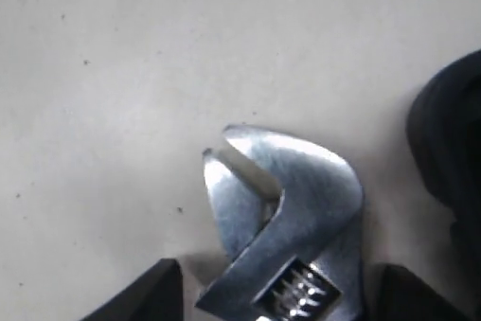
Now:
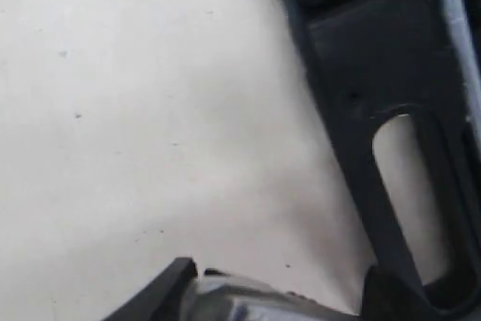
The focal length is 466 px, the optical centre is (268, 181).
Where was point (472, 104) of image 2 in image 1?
out of view
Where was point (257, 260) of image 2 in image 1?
out of view
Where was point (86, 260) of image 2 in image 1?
out of view
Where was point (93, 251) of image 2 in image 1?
out of view
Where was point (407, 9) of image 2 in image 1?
out of view
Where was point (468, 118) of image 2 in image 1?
out of view
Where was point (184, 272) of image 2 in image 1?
on the gripper
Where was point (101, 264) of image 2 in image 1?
out of view
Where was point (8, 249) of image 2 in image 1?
out of view
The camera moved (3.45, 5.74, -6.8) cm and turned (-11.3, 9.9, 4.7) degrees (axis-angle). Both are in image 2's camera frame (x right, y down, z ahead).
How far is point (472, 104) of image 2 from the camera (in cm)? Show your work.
In image 1: out of view, so can't triangulate
Estimated depth ≈ 19.4 cm
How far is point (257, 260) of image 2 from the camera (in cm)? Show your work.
In image 1: out of view, so can't triangulate
Estimated depth ≈ 22.2 cm
